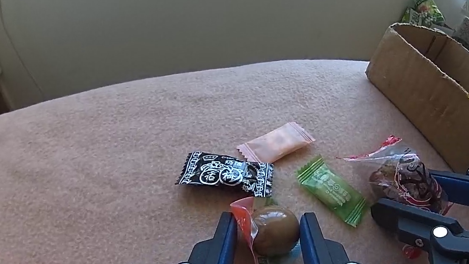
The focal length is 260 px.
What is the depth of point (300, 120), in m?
0.190
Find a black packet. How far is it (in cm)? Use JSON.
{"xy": [227, 173], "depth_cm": 13.9}
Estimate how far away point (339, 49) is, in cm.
75.4
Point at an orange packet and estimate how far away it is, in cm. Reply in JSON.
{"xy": [275, 142], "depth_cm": 16.7}
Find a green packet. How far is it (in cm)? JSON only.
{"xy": [330, 189], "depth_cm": 15.1}
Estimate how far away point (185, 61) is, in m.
0.581
